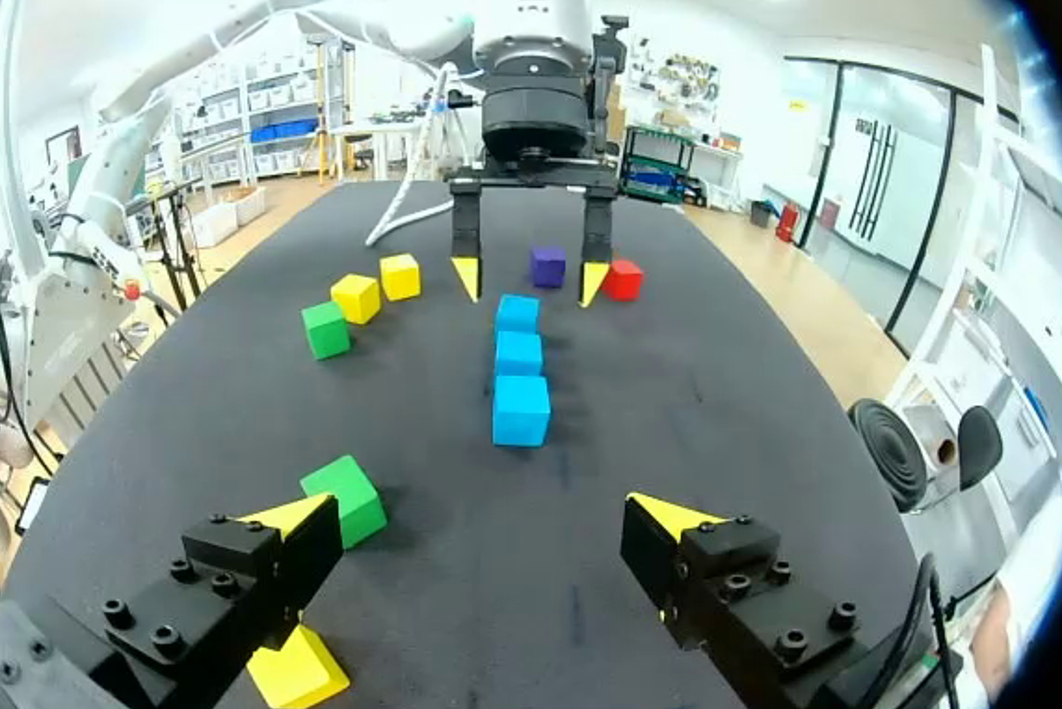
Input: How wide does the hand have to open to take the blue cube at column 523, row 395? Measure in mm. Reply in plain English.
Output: A gripper closing on the blue cube at column 523, row 395 needs an opening of about 31 mm.
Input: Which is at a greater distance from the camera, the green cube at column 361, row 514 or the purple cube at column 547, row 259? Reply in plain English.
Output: In terms of distance to the camera, between the green cube at column 361, row 514 and the purple cube at column 547, row 259 the larger belongs to the purple cube.
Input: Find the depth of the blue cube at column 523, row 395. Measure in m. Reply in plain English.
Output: The blue cube at column 523, row 395 is at a depth of 0.22 m.
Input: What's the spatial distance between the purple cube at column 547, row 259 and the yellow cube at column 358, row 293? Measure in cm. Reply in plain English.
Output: Measured in 3D, the distance from the purple cube at column 547, row 259 to the yellow cube at column 358, row 293 is 18 cm.
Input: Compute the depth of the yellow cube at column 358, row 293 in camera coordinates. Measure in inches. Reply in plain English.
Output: The estimated depth of the yellow cube at column 358, row 293 from the camera is 12 in.
